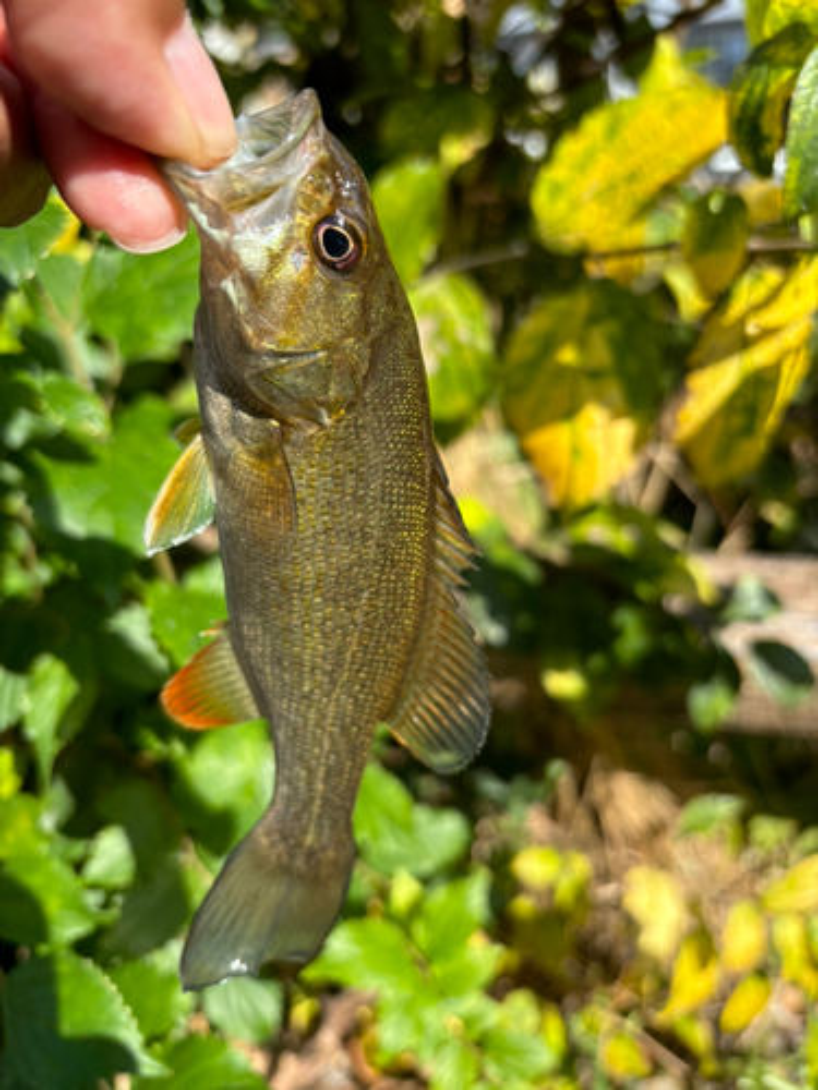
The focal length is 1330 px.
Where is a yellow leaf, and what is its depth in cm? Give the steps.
Position in the image: (583, 386)
Edges: (568, 504), (598, 282)
Apparent span = sqrt((598 - 568)^2 + (504 - 282)^2) = 224 px
True span: about 6.5 cm
Distance = focal length * true span / apparent span = 1330 * 6.5 / 224 = 38.6 cm
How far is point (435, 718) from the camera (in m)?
0.271
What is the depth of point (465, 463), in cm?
48.5
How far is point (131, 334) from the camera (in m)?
0.304
